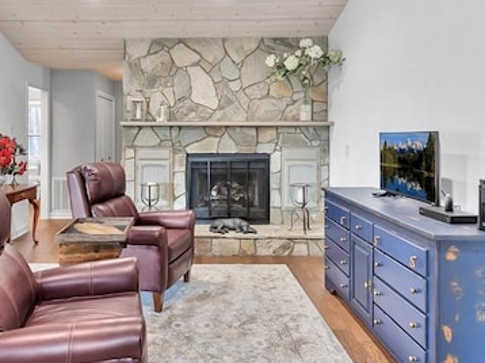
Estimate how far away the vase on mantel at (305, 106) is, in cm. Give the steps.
Opposite edges: (306, 90), (305, 122)
Real span ≈ 36.2 cm
Span in pixels = sqrt((306 - 305)^2 + (122 - 90)^2) = 32 px
Focal length ≈ 440 px
Distance = focal length * real span / span in pixels = 440 * 36.2 / 32 = 497.8 cm
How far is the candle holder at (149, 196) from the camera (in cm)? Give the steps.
Opposite edges: (149, 182), (149, 211)
Real span ≈ 31.8 cm
Span in pixels = 211 - 182 = 29 px
Distance = focal length * real span / span in pixels = 440 * 31.8 / 29 = 482.5 cm
